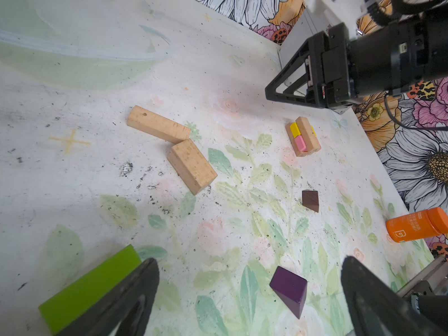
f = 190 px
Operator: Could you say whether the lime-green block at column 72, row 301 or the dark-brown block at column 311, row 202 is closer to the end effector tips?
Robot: The lime-green block.
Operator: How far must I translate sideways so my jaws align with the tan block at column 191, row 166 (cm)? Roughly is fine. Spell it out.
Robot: Left seven centimetres.
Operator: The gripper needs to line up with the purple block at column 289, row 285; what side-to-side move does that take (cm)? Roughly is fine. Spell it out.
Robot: Right five centimetres.
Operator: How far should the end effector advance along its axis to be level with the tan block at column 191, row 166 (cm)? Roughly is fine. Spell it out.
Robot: Fifteen centimetres.
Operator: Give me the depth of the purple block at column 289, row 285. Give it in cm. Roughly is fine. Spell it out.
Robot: Twenty-four centimetres.
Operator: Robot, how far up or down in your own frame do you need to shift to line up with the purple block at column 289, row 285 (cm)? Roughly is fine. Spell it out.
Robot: Down fifteen centimetres.
